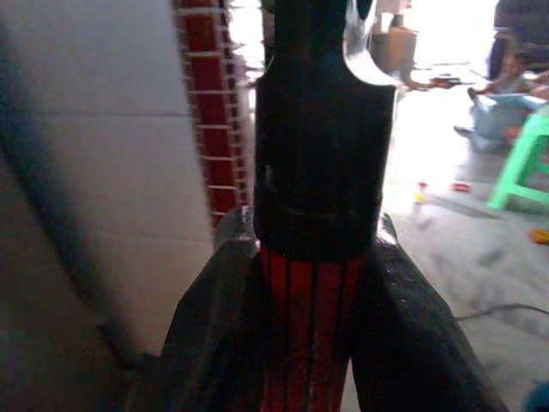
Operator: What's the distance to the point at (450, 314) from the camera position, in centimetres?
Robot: 6.0
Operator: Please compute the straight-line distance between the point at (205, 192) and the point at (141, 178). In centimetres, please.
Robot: 11.8
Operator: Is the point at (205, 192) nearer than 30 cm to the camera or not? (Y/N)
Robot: N
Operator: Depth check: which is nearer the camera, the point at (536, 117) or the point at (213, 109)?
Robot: point at (213, 109)
